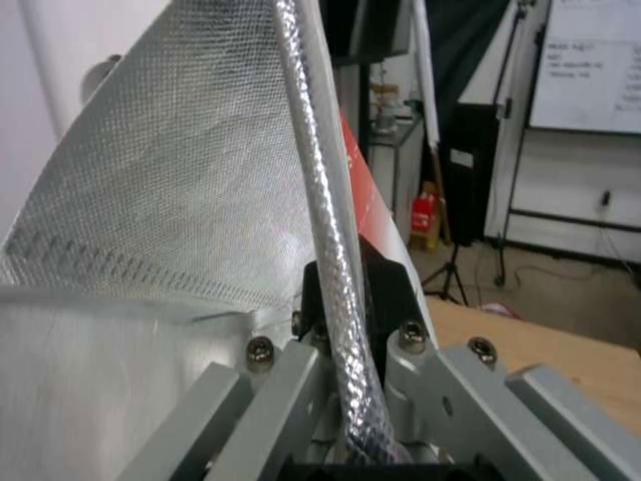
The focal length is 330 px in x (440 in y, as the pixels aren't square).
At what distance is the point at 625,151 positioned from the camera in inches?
85.59

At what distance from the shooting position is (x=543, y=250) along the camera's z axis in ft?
8.32

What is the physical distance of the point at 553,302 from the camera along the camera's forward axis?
2.09m

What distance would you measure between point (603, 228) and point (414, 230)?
1.32 meters

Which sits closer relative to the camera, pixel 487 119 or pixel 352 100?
pixel 352 100

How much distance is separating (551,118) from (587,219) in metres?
0.74

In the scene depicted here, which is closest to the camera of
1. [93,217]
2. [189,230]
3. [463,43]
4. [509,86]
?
[93,217]

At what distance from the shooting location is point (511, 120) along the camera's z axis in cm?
230.3

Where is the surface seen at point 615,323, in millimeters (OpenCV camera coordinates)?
(1766, 367, 1936)

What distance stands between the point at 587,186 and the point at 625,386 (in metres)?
2.29

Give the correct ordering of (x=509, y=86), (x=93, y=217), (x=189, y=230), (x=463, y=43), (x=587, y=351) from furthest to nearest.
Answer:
(x=509, y=86)
(x=463, y=43)
(x=587, y=351)
(x=189, y=230)
(x=93, y=217)

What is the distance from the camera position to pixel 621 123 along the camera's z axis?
6.290 feet

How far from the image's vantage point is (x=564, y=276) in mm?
2317

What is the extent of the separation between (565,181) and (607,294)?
0.65 m

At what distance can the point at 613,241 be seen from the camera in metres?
2.31

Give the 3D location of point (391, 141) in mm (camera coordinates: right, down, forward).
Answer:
(374, -408, 1752)

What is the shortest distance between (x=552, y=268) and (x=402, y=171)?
4.538 feet

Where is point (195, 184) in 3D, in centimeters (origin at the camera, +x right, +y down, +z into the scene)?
(-6.7, -2.3, 17.0)

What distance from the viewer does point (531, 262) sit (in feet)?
8.06

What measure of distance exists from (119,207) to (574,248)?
3.03 metres

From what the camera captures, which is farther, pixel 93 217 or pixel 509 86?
pixel 509 86

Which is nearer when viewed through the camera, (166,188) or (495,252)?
(166,188)

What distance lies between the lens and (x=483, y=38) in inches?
42.73
